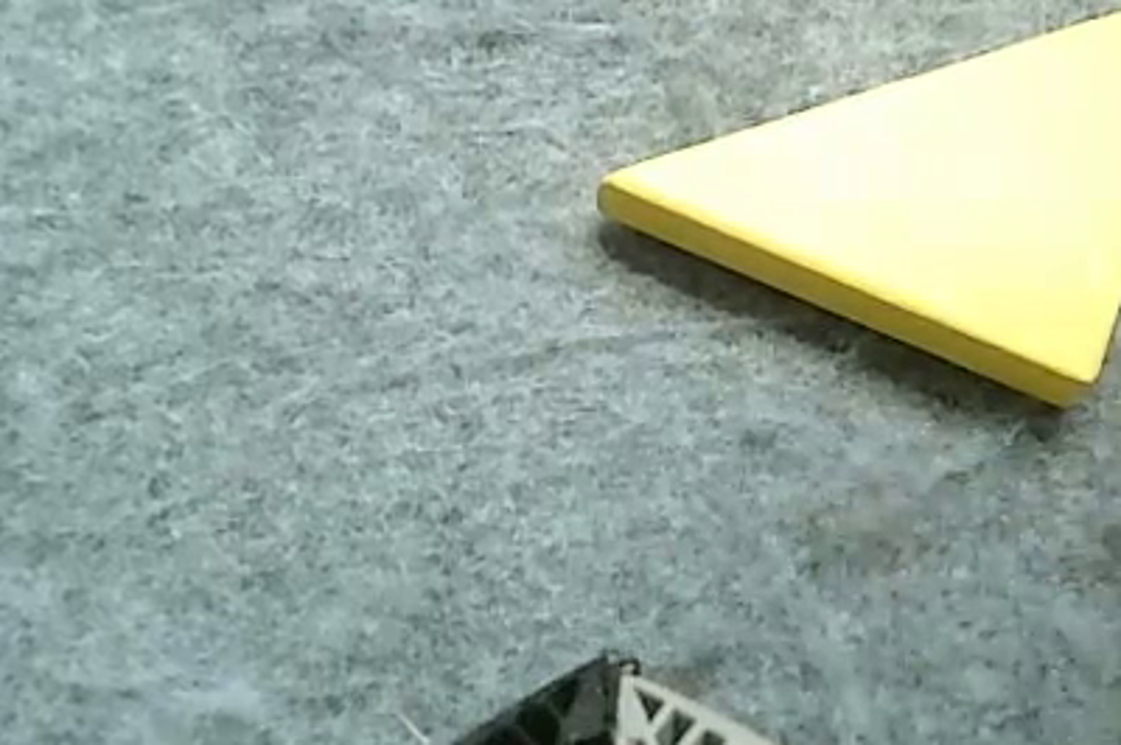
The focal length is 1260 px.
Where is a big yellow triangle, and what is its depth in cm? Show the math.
Position in the image: (957, 205)
Opposite edges: (903, 82), (996, 376)
Apparent size = √((996 − 903)² + (376 − 82)²) = 308 px
Physical size ≈ 4.2 cm
Distance = focal length × physical size ÷ apparent size = 1260 × 4.2 ÷ 308 = 17.2 cm
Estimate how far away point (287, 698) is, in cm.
14.8
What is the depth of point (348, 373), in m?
0.160
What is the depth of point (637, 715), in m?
0.123
